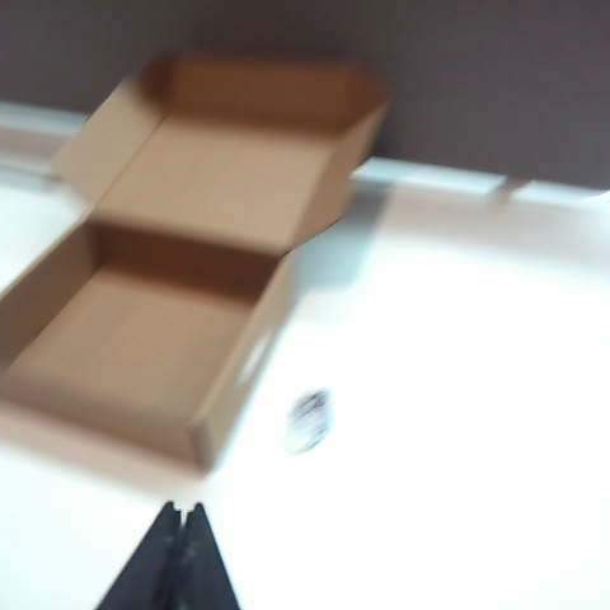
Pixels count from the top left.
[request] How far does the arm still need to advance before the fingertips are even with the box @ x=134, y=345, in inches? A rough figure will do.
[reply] about 13 inches
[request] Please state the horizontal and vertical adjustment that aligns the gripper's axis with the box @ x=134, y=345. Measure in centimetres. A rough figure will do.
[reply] left by 9 centimetres / down by 20 centimetres
